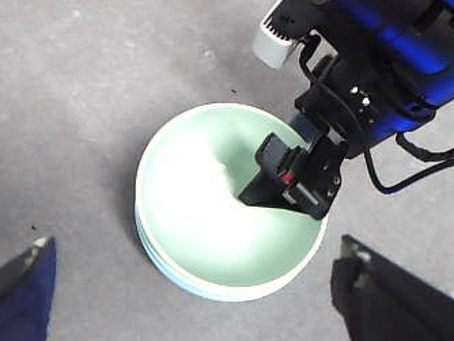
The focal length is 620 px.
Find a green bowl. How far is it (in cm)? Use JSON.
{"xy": [223, 249], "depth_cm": 45.5}
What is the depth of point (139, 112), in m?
0.552
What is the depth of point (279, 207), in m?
0.457
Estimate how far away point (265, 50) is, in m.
0.407
